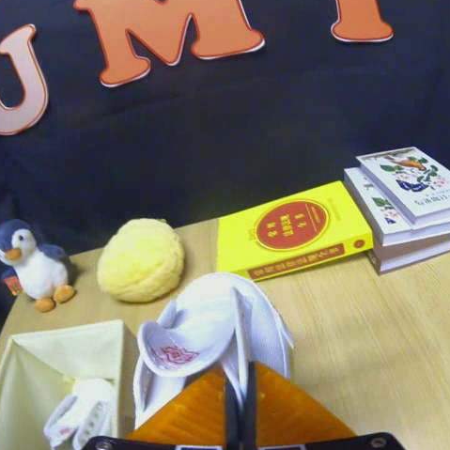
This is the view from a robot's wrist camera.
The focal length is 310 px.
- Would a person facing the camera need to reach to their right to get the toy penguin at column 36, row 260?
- Yes.
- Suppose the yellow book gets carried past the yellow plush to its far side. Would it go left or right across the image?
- Left.
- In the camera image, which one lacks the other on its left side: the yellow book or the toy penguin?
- The toy penguin.
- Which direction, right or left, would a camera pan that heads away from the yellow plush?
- Right.
